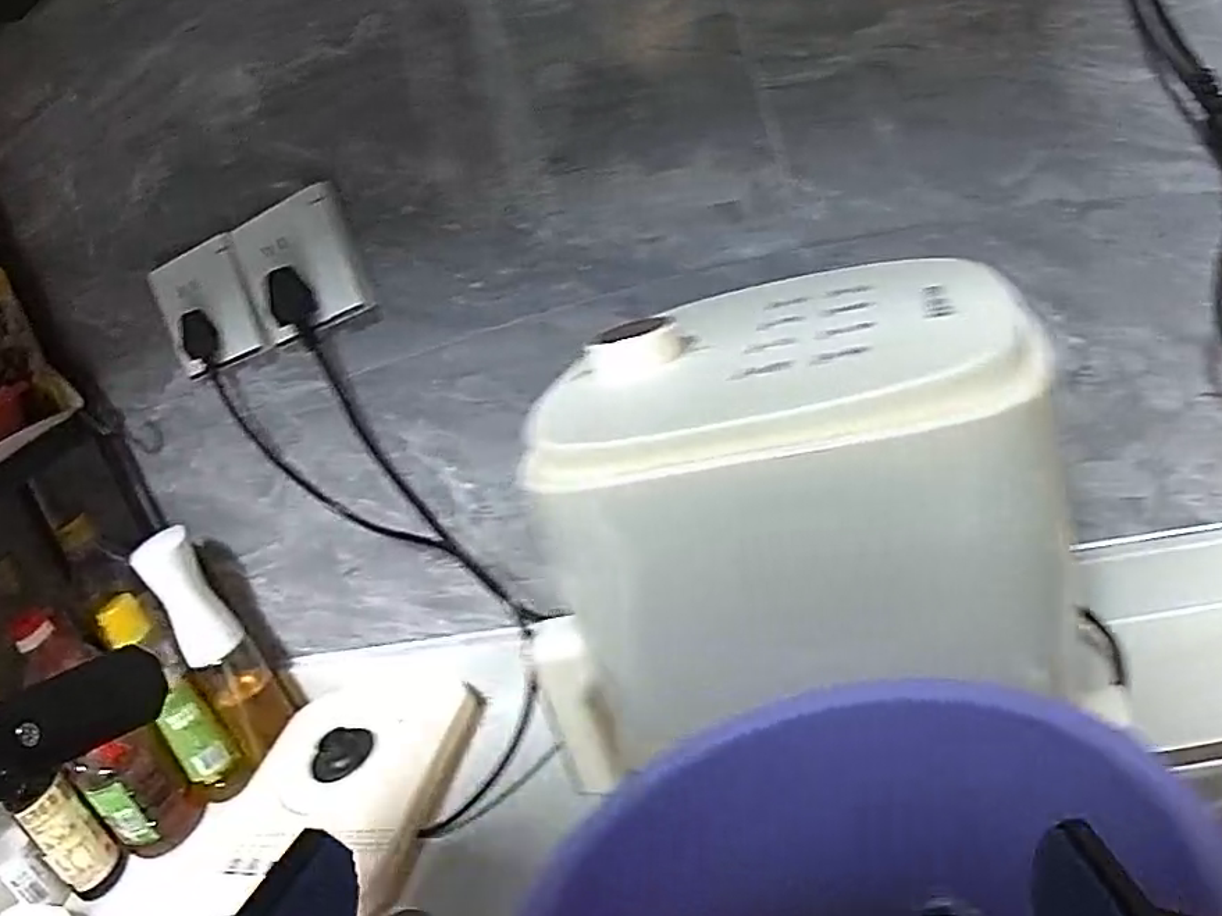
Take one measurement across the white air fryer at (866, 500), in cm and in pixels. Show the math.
Actual size ≈ 18.1 cm
Edge pixels: (549, 561), (1060, 464)
Size in the image = √((1060 − 549)² + (561 − 464)²) = 520 px
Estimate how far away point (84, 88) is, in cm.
42.0
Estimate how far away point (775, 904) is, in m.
0.290
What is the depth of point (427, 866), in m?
0.494
